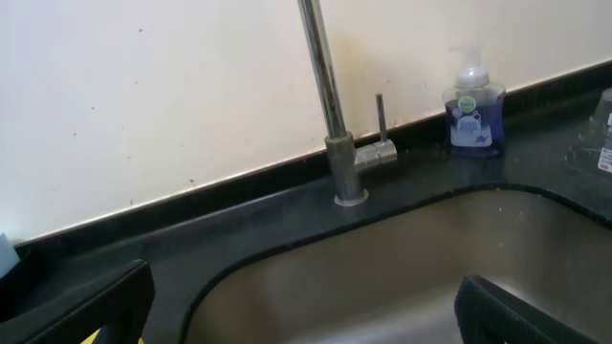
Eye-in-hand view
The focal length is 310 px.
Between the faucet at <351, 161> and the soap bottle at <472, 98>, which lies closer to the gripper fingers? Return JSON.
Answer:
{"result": "faucet"}
